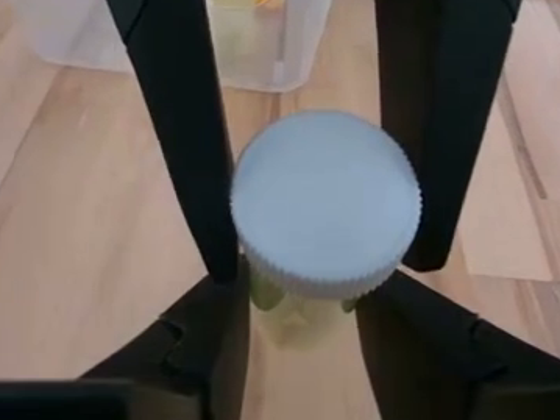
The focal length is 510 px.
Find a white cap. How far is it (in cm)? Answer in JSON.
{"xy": [328, 202], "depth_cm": 6.9}
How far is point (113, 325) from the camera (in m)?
0.210
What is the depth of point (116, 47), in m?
0.299
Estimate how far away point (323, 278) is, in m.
0.064
